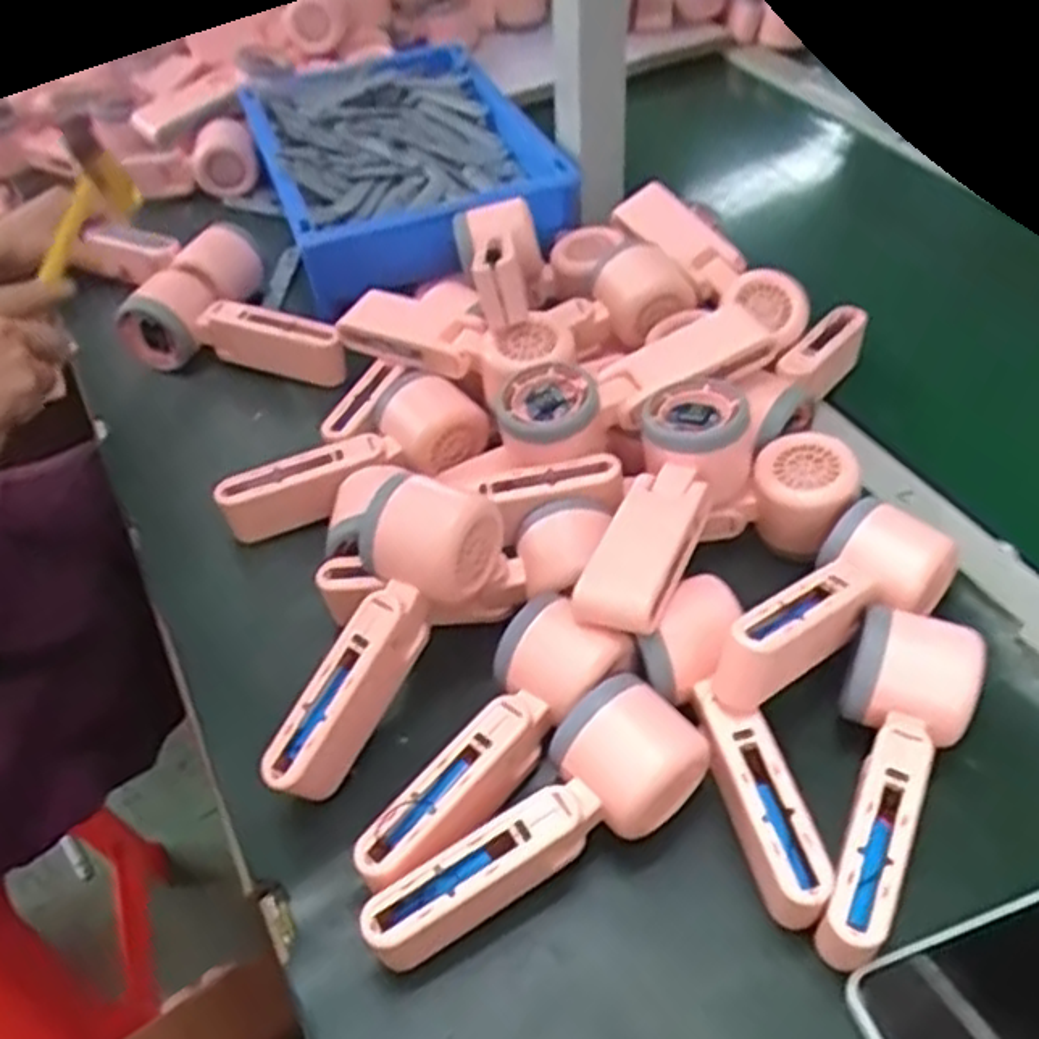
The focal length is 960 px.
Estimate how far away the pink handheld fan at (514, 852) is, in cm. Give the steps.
Edges: (398, 973), (678, 711)
Physical span ≈ 16.8 cm
Span in the image = sqrt((678 - 398)^2 + (973 - 711)^2) = 383 px
Depth = focal length * physical span / span in the image = 960 * 16.8 / 383 = 42.1 cm
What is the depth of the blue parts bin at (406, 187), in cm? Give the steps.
Edges: (301, 261), (577, 167)
Physical span ≈ 23.8 cm
Span in the image = sqrt((577 - 301)^2 + (261 - 167)^2) = 292 px
Depth = focal length * physical span / span in the image = 960 * 23.8 / 292 = 78.2 cm
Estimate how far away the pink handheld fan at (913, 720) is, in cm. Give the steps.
Edges: (938, 618), (827, 965)
Physical span ≈ 16.2 cm
Span in the image = sqrt((938 - 827)^2 + (965 - 618)^2) = 364 px
Depth = focal length * physical span / span in the image = 960 * 16.2 / 364 = 42.7 cm
